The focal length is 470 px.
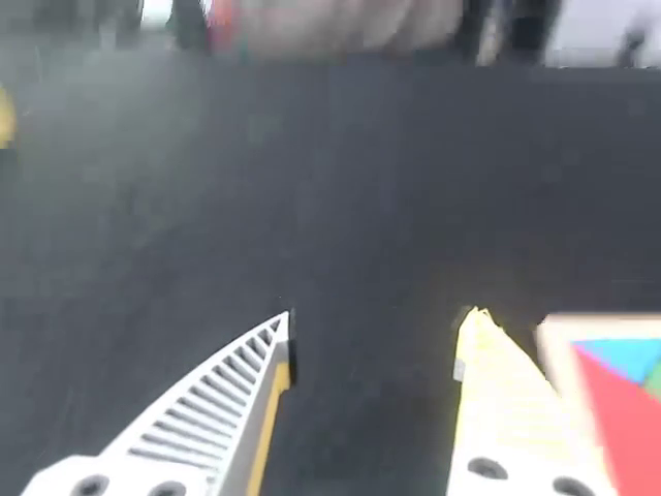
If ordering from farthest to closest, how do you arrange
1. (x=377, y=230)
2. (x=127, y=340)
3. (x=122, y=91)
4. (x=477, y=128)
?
(x=122, y=91)
(x=477, y=128)
(x=377, y=230)
(x=127, y=340)

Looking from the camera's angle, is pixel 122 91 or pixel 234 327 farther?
pixel 122 91

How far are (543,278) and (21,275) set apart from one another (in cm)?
31.3

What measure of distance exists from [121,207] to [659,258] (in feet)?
1.103

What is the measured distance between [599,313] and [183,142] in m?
0.306

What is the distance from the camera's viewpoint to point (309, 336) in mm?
253

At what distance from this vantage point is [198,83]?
42.5 centimetres

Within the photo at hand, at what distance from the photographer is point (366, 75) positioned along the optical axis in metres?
0.414

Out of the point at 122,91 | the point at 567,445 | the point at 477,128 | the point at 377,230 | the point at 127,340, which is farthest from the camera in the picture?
the point at 122,91

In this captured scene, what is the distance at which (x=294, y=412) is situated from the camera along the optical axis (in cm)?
22.8

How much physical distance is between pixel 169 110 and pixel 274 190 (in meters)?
0.142

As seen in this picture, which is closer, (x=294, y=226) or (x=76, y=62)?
(x=294, y=226)

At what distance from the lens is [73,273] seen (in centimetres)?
29.2

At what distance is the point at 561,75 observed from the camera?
39.0cm

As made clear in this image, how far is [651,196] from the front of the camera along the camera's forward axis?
0.294 meters

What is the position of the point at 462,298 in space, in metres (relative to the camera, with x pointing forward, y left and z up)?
(0.261, -0.079, -0.031)

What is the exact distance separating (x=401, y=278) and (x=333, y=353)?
0.062m

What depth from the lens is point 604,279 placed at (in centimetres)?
26.0

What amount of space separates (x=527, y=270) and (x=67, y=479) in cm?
25.4

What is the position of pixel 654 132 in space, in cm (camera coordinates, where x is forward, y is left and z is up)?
(33.5, -23.9, 7.8)

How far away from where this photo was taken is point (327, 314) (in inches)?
10.28

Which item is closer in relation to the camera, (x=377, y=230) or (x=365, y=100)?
(x=377, y=230)

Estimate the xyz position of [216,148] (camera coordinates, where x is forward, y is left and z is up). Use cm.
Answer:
(36.3, 8.0, 7.2)
